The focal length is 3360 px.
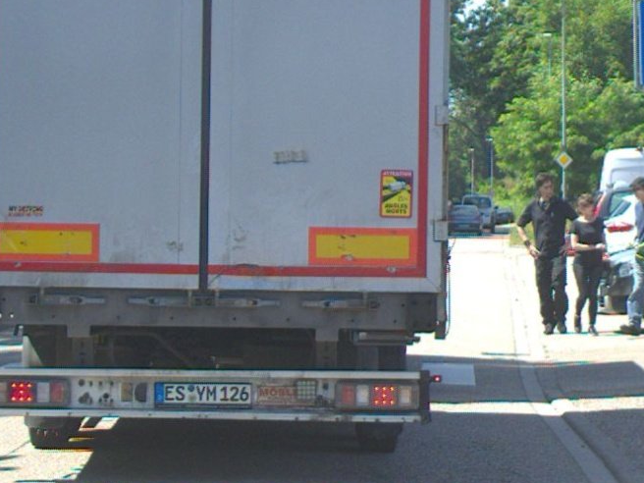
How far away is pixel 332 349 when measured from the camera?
61.4 ft

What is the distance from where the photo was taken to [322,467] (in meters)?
19.2

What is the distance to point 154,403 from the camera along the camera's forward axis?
17536mm

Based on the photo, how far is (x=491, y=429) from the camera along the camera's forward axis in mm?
22967

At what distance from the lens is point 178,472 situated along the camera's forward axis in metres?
18.6

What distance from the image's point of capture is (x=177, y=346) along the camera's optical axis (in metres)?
20.7

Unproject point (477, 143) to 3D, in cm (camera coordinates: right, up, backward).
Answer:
(80, 49, -1724)

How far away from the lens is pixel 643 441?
69.9 ft

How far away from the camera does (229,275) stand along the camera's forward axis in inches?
677

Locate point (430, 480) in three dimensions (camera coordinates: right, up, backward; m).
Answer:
(0.59, -1.29, -18.24)

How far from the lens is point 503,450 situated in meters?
20.8
